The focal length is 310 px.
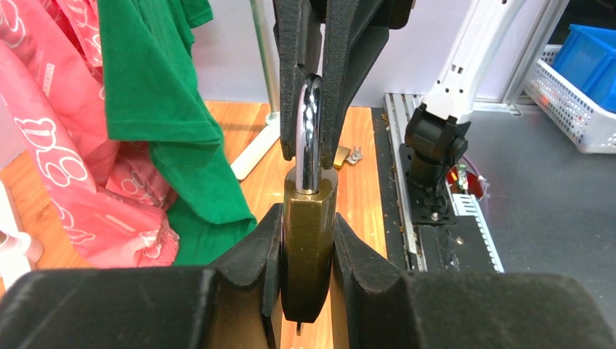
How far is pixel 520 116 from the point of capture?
717 millimetres

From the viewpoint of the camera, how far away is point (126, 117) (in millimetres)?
294

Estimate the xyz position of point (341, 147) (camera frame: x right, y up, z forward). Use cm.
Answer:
(5.5, 5.8, 61.8)

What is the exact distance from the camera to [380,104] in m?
0.806

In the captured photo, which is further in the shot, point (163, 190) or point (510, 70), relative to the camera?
point (510, 70)

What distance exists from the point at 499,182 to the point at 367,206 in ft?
0.826

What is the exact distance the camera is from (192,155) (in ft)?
1.188

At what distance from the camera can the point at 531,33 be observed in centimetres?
65.9

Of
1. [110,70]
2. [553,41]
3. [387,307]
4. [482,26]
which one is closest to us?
[387,307]

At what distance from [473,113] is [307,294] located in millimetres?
755

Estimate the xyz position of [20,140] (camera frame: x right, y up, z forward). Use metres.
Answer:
(-0.578, 0.073, 0.612)

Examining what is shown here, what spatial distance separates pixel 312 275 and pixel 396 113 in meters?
0.686

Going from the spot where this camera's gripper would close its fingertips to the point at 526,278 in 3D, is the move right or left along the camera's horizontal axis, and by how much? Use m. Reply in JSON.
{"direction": "right", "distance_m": 0.024}

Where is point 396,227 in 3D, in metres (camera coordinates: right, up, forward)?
(0.132, -0.080, 0.502)

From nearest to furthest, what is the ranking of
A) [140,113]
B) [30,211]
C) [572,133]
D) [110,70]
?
[110,70], [140,113], [30,211], [572,133]

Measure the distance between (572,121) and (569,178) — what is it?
0.447 ft

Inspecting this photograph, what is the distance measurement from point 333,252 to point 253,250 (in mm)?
26

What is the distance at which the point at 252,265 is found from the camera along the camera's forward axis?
83 mm

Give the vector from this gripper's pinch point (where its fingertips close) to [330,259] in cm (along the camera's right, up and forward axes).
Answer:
(0.6, -0.8, -4.9)

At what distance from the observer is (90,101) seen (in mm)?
309

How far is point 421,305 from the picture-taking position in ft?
0.118

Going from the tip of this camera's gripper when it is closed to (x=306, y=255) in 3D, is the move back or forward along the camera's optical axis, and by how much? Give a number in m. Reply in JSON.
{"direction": "back", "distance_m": 0.056}

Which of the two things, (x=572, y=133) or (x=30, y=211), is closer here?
(x=30, y=211)

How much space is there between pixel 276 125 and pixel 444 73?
0.338 m

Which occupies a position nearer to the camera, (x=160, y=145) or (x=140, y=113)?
(x=140, y=113)

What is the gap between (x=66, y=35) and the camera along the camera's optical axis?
285mm

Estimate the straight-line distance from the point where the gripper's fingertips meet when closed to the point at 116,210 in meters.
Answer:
0.271
